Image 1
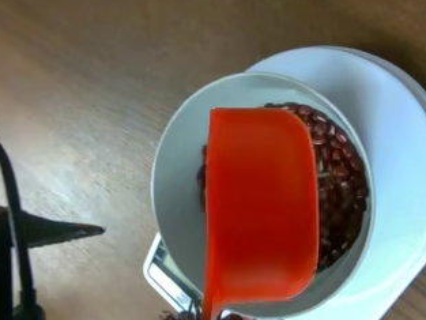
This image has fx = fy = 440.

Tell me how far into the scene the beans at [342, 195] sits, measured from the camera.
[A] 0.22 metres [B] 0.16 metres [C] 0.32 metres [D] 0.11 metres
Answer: A
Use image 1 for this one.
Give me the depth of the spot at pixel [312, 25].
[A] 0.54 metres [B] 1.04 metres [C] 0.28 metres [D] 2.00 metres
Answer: C
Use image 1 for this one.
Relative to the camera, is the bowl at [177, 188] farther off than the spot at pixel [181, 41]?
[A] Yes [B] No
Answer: B
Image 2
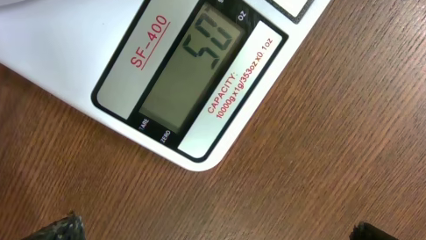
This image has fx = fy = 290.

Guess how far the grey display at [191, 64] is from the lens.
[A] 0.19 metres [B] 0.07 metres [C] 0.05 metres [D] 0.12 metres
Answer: D
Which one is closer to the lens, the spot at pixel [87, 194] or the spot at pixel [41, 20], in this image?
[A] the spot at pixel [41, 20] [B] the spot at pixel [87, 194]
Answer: A
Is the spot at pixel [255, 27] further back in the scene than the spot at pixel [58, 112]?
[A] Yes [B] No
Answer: B
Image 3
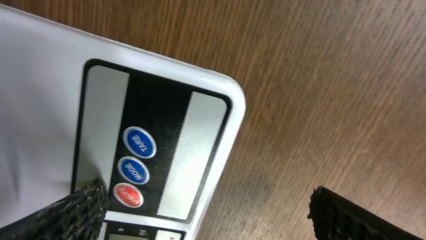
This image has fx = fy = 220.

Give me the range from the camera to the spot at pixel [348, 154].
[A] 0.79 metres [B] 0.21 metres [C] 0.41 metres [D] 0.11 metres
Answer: D
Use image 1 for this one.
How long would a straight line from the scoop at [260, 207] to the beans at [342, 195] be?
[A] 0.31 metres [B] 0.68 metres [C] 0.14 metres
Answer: C
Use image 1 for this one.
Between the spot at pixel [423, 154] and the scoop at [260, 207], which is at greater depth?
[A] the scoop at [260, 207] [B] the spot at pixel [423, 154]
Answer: B
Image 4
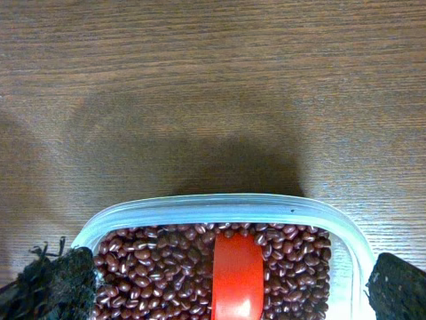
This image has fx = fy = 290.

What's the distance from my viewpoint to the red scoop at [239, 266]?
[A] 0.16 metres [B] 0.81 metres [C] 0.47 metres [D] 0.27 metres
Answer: A
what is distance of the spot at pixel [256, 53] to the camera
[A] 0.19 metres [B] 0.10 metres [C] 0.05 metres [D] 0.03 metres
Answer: A
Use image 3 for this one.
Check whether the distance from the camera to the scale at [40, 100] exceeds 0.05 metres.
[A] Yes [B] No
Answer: A
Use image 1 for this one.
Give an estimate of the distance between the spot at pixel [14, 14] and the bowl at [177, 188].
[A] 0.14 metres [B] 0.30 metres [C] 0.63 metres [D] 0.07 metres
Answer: B
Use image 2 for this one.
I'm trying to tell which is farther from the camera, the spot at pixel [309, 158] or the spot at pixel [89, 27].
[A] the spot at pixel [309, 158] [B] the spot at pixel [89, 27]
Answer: A
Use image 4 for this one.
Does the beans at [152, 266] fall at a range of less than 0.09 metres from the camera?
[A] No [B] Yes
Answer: A
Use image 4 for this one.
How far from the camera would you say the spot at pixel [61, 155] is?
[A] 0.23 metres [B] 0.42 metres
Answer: A
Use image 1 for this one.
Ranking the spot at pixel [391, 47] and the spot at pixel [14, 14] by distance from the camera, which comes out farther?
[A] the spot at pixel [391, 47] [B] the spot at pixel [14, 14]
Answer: B
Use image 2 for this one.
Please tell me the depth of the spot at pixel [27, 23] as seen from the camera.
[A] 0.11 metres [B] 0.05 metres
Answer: A
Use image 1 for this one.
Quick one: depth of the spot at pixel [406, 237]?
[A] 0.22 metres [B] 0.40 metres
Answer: A
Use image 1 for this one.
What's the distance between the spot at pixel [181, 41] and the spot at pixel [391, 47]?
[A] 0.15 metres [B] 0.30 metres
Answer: A
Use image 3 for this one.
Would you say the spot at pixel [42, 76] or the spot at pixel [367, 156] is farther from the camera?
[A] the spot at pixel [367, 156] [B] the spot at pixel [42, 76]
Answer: A
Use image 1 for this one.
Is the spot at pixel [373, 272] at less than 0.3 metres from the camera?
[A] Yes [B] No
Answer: A
